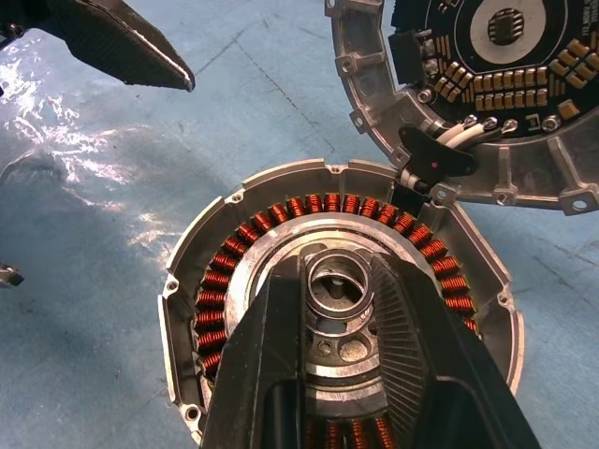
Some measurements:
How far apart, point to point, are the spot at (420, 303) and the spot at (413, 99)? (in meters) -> A string stretched from the spot at (420, 303) to the spot at (413, 99) would measure 0.061 meters.
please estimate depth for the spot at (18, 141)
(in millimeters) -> The distance between the lens and the spot at (18, 141) is 183 millimeters.
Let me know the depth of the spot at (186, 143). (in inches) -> In this image, the depth of the spot at (186, 143) is roughly 7.1 inches.
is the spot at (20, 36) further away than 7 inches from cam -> no
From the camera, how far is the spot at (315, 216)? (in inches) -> The distance between the lens and the spot at (315, 216) is 4.6 inches.
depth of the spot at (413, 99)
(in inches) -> The spot at (413, 99) has a depth from the camera of 4.1 inches.
